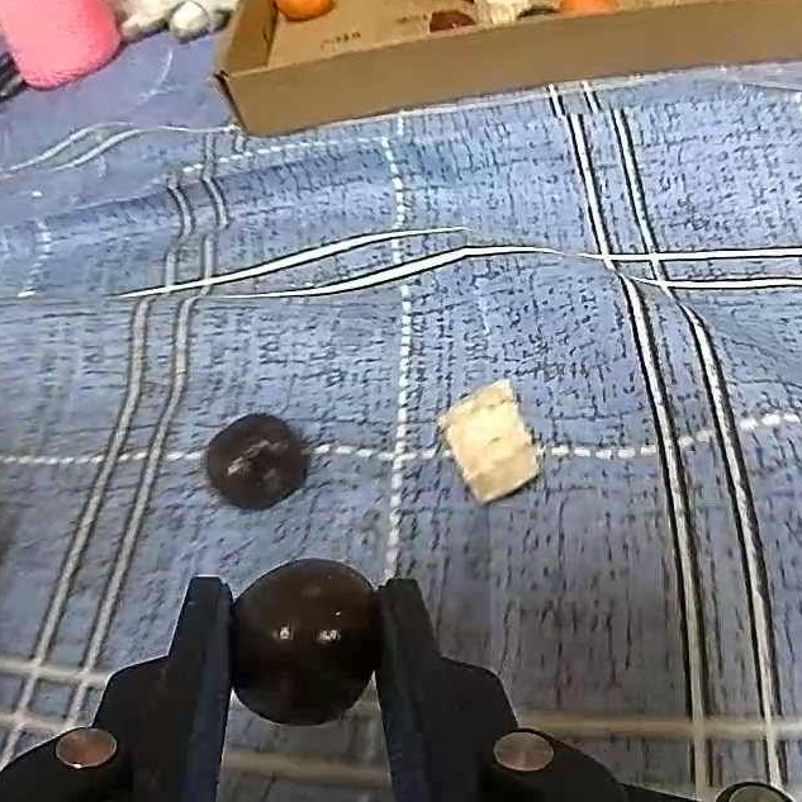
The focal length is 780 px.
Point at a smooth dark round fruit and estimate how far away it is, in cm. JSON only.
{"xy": [308, 655], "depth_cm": 10.8}
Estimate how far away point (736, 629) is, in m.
0.137
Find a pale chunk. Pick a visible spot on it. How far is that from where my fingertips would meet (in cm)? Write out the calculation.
Where the fingertips would meet: at (299, 616), depth: about 12.9 cm
Pale chunk: at (488, 440), depth: about 16.9 cm
Forward = object depth - fingertip depth = 16.9 - 12.9 = 4.0 cm
Right of the fingertips: about 4.2 cm
Down from the fingertips: about -2.8 cm
Straight-line distance = sqrt(forward^2 + right^2 + down^2) = sqrt(4.0^2 + 4.2^2 + (-2.8)^2) = 6.4 cm
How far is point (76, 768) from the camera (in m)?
0.072
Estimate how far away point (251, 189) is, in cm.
29.5
